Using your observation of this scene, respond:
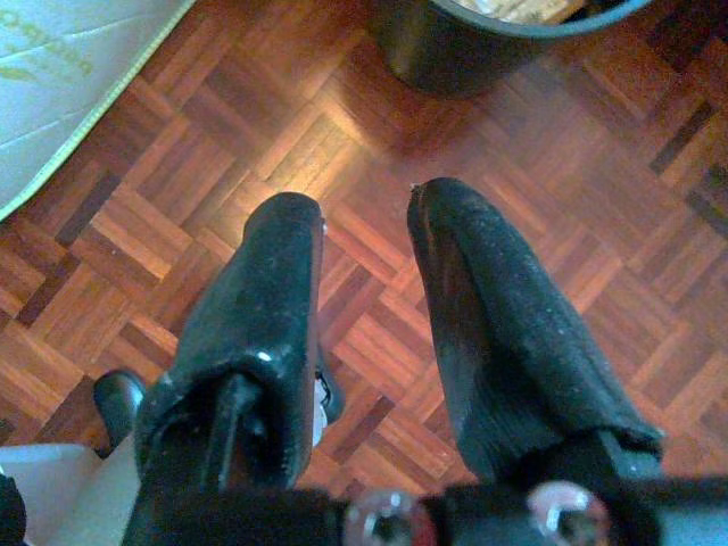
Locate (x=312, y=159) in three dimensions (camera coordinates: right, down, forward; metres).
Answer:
(-0.070, -0.157, 0.665)

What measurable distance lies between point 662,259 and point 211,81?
72.6 cm

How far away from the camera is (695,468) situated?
715mm

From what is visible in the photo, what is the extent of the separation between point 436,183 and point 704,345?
32.40 inches

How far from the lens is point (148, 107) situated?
2.134 ft

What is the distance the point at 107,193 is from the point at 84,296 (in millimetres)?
152

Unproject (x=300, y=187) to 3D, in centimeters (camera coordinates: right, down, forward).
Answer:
(-8.6, -11.7, 66.7)

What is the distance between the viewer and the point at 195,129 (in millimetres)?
655

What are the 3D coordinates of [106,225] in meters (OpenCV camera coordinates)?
(-0.365, -0.060, 0.657)

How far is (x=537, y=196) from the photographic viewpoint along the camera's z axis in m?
0.681

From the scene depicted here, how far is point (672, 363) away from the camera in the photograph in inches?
27.81

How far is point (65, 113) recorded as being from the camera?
0.591m

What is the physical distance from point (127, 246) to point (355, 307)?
34.1 centimetres

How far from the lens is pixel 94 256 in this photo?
65.9cm

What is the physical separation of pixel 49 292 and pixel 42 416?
18.3 centimetres

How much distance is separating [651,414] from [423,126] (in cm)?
57.1

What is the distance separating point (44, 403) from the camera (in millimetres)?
668

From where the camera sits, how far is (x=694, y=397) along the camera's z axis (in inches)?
27.95
